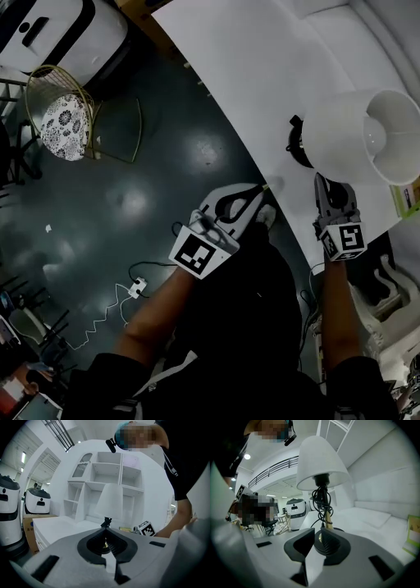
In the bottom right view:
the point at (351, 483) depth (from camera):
0.486 m
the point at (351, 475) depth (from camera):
0.463 m
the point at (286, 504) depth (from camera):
1.229 m
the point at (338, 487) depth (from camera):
0.485 m
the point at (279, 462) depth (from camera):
2.143 m
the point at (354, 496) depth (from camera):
0.492 m
